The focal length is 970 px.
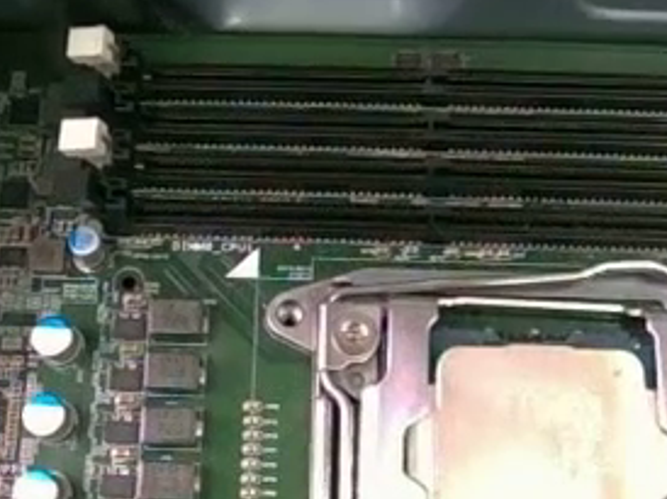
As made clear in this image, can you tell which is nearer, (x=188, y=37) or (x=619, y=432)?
(x=619, y=432)

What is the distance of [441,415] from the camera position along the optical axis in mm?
178

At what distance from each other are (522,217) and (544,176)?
10 millimetres

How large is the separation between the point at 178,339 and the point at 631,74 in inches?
4.25

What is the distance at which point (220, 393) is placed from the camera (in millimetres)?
184

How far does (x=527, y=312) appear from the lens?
189 millimetres

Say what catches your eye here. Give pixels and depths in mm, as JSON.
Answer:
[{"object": "shiny cpu cover", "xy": [363, 436], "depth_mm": 177}]

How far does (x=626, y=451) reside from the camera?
0.579 ft

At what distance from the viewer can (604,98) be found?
0.667 ft

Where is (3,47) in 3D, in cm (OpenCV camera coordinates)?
(-7.1, -4.4, 20.6)

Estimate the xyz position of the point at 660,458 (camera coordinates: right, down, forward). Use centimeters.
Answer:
(5.9, 3.8, 17.7)

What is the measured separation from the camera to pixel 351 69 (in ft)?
0.67

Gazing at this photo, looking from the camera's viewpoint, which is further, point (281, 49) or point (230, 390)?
point (281, 49)

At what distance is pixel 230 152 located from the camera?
200 mm

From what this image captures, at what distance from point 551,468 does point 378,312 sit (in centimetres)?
4.2

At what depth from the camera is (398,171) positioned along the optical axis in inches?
7.72
